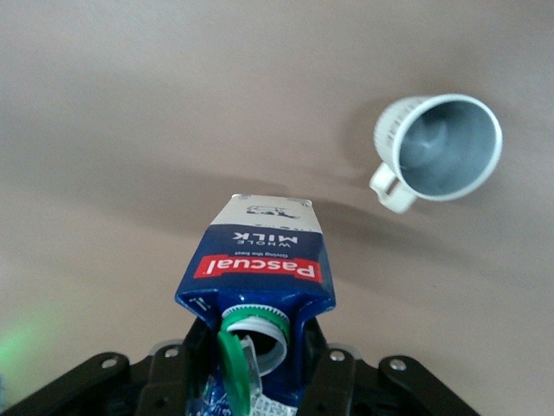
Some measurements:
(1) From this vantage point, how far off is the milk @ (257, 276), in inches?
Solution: Maybe 5.4 inches.
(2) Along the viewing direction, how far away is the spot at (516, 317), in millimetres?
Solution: Its depth is about 409 millimetres.
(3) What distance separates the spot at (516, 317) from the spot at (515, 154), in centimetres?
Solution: Just about 20.5 centimetres.
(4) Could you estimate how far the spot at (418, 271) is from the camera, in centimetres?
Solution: It's about 39.8 centimetres away.
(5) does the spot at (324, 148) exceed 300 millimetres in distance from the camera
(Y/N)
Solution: Y
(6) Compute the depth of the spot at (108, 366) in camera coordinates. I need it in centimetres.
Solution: It's roughly 10.5 centimetres from the lens.
